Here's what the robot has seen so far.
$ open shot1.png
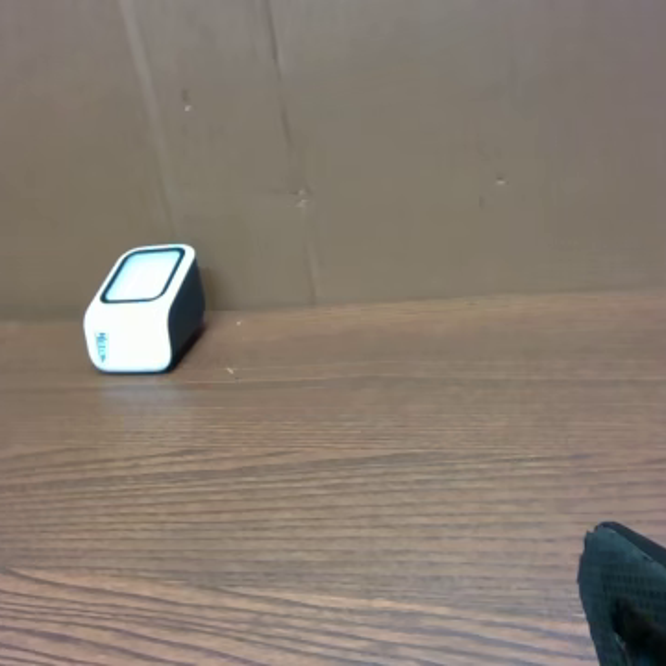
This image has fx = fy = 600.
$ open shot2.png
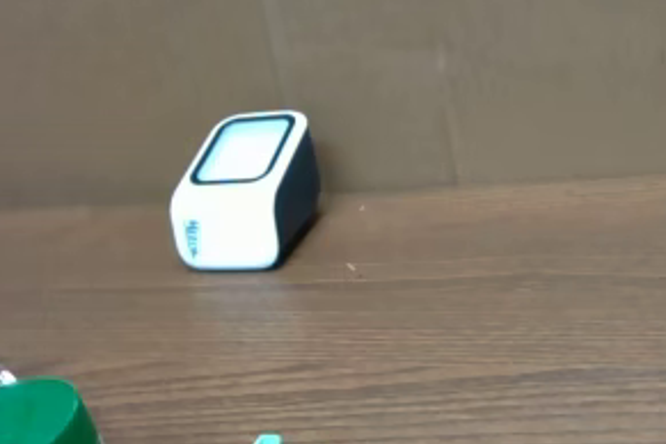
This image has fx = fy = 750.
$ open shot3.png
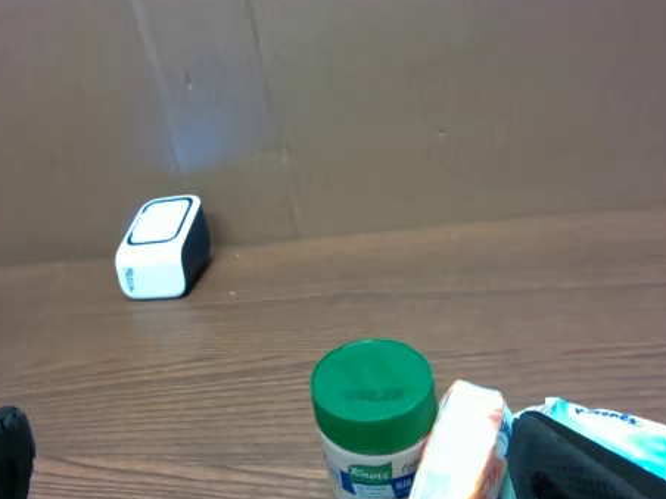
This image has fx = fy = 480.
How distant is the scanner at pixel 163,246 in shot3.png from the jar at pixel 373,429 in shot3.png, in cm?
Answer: 39.1
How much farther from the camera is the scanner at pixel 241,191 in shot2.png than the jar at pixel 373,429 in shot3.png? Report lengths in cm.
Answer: 32.5
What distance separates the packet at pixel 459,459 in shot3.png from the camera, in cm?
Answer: 22.4
